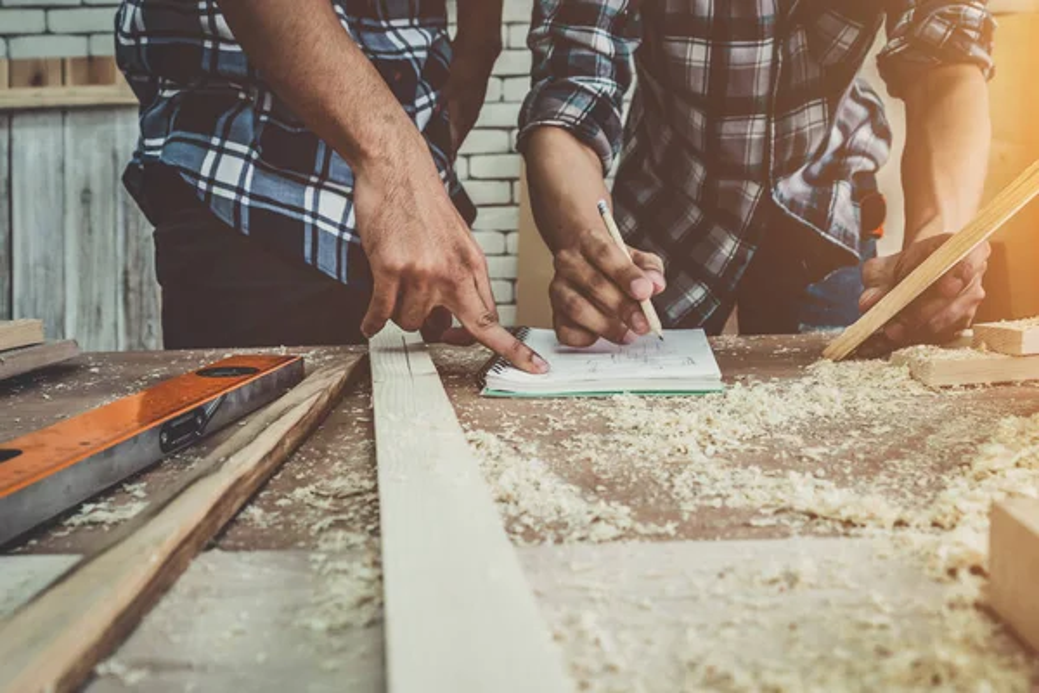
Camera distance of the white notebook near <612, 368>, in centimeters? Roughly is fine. 87cm from the camera.
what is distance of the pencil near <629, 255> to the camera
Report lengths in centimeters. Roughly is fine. 96cm from the camera.
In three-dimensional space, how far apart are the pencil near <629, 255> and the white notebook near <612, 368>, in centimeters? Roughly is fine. Close to 13cm.
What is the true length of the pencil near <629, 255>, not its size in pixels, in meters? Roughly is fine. 0.13m.
